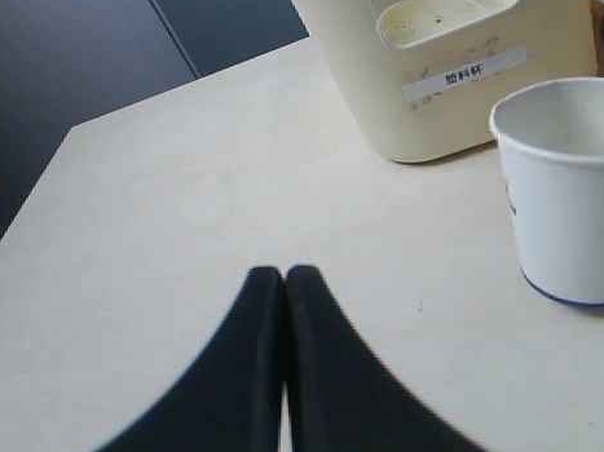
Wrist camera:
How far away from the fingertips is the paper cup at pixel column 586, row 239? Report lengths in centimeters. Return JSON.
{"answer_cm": 21.1}
